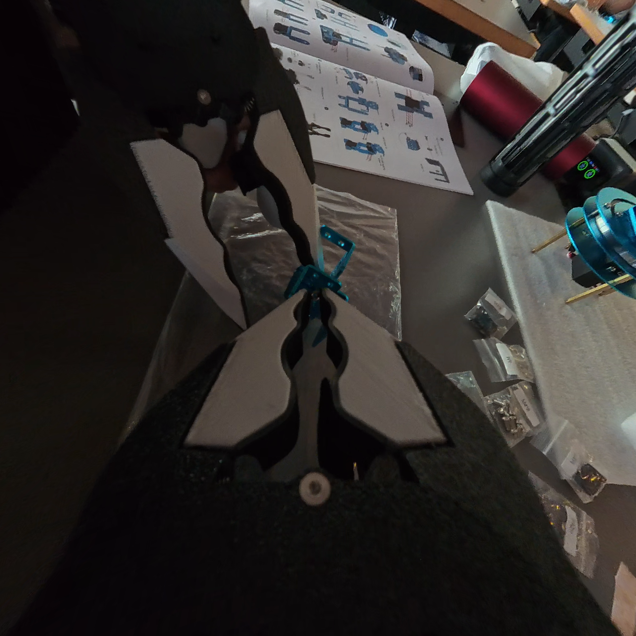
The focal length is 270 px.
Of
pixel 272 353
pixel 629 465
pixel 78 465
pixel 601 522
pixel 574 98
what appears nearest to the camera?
pixel 272 353

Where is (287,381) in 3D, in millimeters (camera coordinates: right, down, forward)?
(-9, 19, 80)

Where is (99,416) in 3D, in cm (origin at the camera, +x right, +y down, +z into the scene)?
(-11.8, 5.3, 14.5)

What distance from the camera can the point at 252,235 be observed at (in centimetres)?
22.2

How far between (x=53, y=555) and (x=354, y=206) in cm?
30.9

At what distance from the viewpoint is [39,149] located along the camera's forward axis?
188 millimetres

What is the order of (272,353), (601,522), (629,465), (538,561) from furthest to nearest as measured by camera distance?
(629,465), (601,522), (272,353), (538,561)

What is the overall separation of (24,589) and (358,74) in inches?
21.92

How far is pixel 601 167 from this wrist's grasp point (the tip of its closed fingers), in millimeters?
549

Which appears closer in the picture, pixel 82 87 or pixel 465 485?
pixel 465 485

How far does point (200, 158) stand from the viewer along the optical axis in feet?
0.499

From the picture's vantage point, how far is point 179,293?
184 mm

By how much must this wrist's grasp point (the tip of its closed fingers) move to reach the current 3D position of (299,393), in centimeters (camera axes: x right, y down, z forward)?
(-1.2, 6.6, 2.8)

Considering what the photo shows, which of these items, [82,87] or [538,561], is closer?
[538,561]

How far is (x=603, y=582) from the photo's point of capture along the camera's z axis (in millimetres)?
187

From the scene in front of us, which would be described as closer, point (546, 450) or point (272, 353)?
point (272, 353)

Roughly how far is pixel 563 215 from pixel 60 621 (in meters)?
0.578

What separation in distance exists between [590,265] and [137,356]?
0.402 meters

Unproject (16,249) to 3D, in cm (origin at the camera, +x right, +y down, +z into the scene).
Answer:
(-18.8, -4.3, 16.6)

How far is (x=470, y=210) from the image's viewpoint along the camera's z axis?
0.333 meters

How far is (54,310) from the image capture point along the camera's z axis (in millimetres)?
159

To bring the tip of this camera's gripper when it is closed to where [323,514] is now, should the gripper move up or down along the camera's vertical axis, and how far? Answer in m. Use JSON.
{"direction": "down", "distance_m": 0.051}

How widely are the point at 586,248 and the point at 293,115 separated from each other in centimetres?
31.5

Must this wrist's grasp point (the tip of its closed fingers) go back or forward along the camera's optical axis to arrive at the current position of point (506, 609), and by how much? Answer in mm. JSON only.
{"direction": "back", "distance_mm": 114}

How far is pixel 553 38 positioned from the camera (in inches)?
69.35

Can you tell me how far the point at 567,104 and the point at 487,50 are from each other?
25.7 centimetres

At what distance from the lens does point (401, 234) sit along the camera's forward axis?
27.8cm
